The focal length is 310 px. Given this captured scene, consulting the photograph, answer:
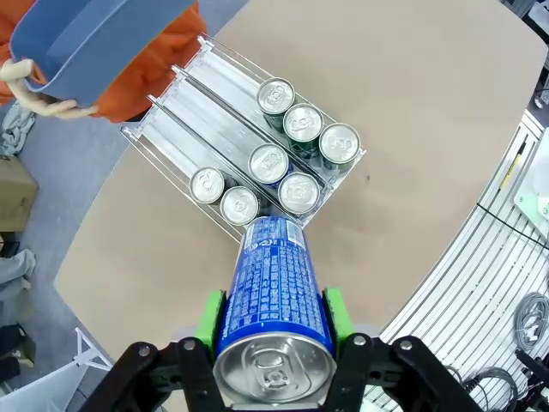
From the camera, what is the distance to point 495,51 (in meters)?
0.470

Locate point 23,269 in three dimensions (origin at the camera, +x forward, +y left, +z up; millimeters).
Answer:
(1535, 1690, -416)

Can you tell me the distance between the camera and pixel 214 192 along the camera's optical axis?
0.414 meters

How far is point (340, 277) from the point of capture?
0.506m

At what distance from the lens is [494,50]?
18.51 inches

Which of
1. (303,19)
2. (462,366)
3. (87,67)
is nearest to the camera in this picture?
(87,67)

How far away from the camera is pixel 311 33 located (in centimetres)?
52.8

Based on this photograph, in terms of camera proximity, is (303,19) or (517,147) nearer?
(303,19)

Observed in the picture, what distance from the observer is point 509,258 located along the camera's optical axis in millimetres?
571

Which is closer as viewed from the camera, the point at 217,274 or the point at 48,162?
the point at 217,274

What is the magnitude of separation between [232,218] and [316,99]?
27.0 centimetres

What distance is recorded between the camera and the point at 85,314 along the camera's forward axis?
58.1cm

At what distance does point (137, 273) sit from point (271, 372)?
539mm

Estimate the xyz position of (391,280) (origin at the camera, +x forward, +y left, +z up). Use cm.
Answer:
(49.3, -19.8, -12.4)

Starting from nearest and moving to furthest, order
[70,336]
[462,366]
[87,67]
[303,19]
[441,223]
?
1. [87,67]
2. [441,223]
3. [303,19]
4. [462,366]
5. [70,336]

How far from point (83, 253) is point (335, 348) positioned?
2.154 ft

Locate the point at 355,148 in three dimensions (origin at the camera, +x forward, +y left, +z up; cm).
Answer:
(37.0, -9.9, 7.4)

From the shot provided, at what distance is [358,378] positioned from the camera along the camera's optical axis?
83mm

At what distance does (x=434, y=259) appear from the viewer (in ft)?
1.583

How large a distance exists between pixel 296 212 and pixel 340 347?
27.6 centimetres

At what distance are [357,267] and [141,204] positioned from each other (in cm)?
41.8

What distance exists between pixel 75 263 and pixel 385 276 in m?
0.650
